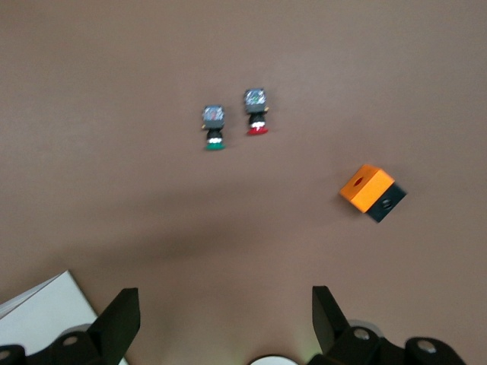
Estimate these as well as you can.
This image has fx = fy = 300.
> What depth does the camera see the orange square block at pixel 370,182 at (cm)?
49.3
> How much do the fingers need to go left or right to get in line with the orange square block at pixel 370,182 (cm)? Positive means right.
22.5
